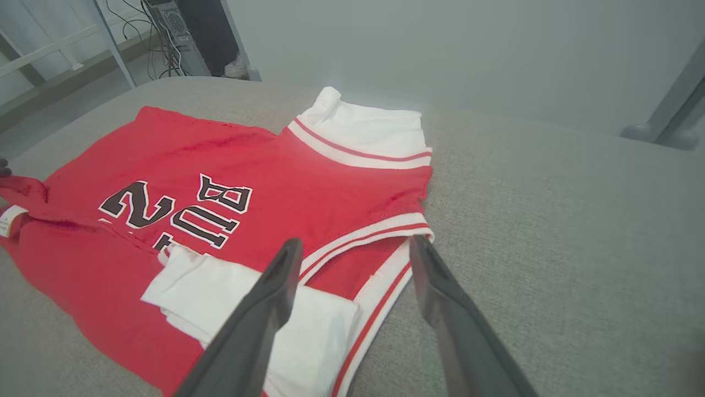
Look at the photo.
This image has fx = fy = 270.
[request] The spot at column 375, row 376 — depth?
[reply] Approximately 0.151 metres.
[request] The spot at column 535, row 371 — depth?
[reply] Approximately 0.139 metres.
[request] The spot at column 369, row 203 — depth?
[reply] Approximately 0.228 metres.
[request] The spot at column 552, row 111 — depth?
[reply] Approximately 0.508 metres.
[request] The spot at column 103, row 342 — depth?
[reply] Approximately 0.184 metres.
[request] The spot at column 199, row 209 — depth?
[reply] Approximately 0.244 metres.
